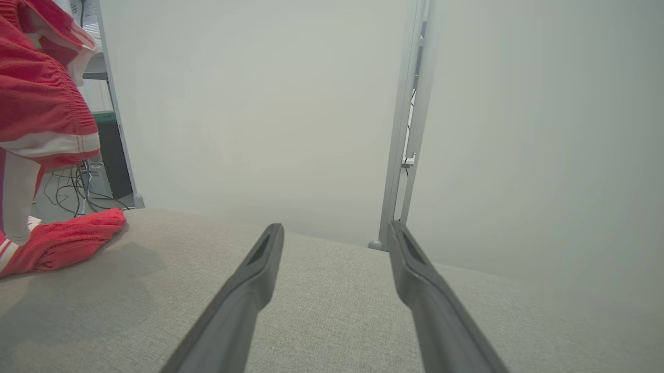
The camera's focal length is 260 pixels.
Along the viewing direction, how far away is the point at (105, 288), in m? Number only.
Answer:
0.307
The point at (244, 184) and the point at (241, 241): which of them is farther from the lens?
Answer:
point at (244, 184)
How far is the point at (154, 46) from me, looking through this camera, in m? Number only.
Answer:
0.744
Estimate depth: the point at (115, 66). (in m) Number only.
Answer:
0.818
